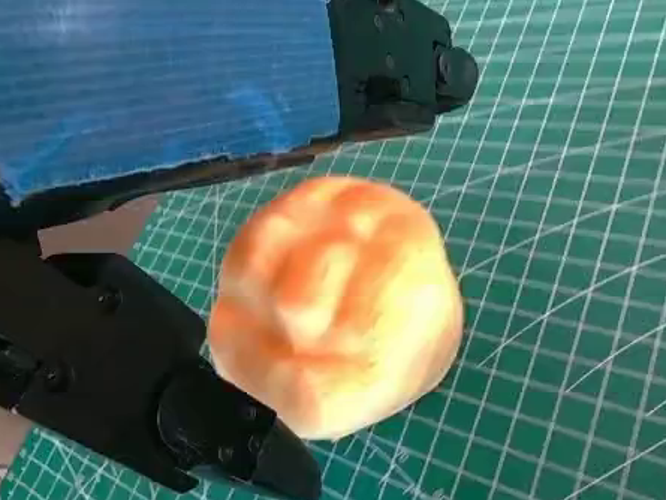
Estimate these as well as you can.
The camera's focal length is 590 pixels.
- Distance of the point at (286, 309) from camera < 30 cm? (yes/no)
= Yes
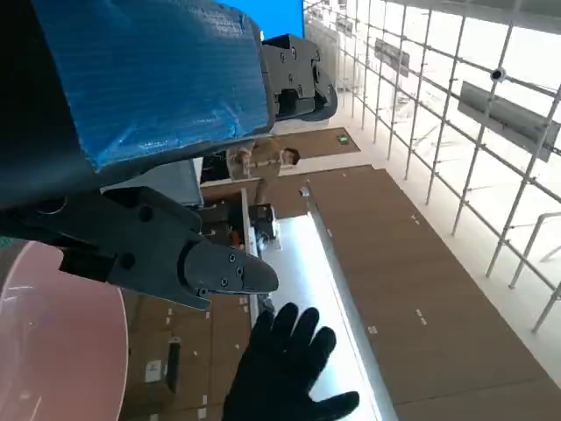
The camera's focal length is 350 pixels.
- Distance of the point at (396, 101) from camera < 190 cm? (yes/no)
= No
